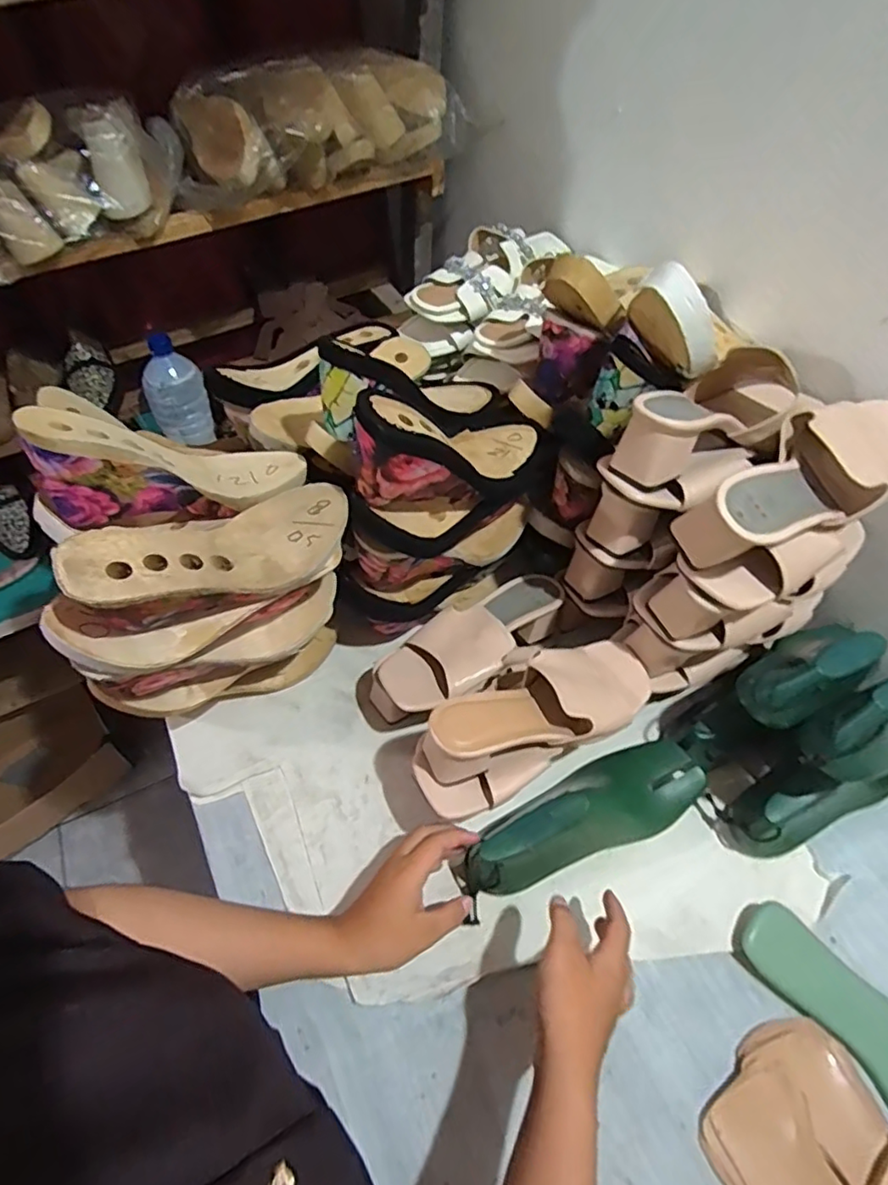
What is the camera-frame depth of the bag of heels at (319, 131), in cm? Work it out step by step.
Opposite edges: (183, 150), (455, 94)
Physical size parallel to the image plane ≈ 38.1 cm
Size in the image = √((455 - 183)² + (150 - 94)²) = 278 px
Focal length ≈ 600 px
Distance = focal length × physical size / size in the image = 600 × 38.1 / 278 = 82.2 cm
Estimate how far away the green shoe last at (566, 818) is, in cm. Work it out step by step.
Opposite edges: (454, 870), (708, 762)
Physical size parallel to the image plane ≈ 25.8 cm
Size in the image = √((708 - 454)² + (870 - 762)²) = 276 px
Distance = focal length × physical size / size in the image = 600 × 25.8 / 276 = 56.1 cm
